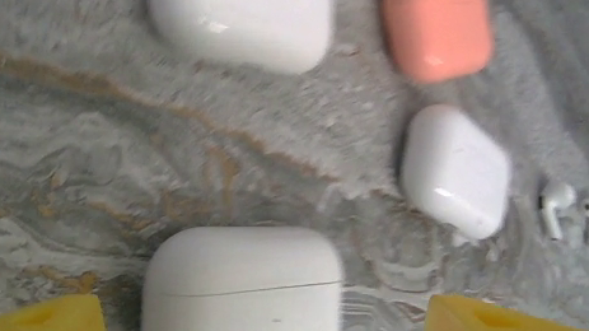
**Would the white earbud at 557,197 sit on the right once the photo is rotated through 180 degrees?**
no

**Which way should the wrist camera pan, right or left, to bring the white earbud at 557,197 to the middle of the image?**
right

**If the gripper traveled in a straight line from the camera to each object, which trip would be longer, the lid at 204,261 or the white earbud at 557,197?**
the white earbud

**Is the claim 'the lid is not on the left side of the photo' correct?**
no

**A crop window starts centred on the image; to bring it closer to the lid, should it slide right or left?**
left

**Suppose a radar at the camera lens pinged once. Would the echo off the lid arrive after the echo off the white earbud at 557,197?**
no

